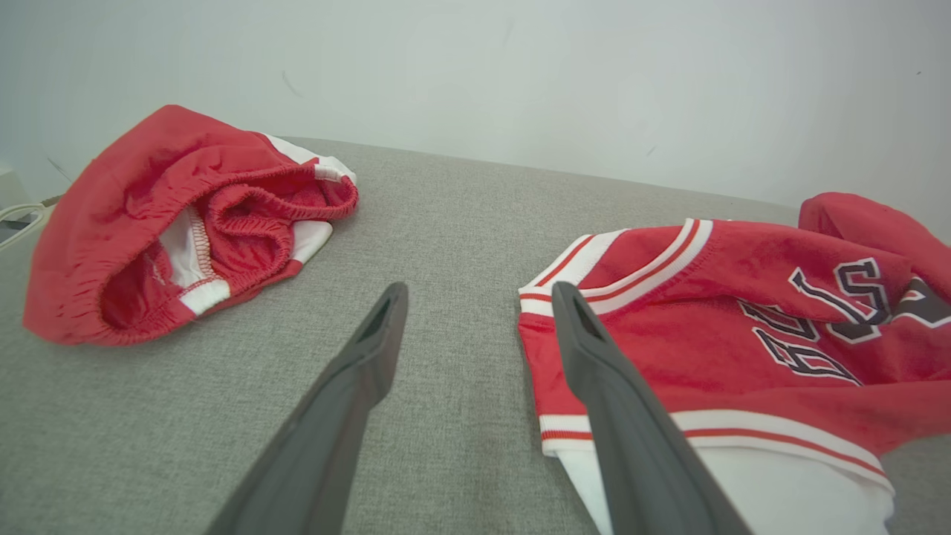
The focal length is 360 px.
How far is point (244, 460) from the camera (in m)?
0.130
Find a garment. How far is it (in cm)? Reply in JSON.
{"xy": [193, 214], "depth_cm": 18.2}
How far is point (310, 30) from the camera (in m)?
0.466
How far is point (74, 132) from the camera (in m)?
0.526
